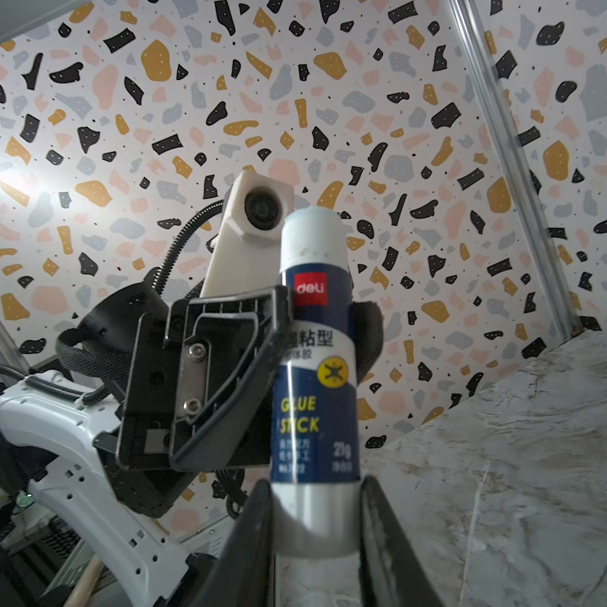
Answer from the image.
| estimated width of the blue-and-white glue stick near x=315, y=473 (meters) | 0.023 |
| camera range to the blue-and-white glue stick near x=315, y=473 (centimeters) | 8.5 |
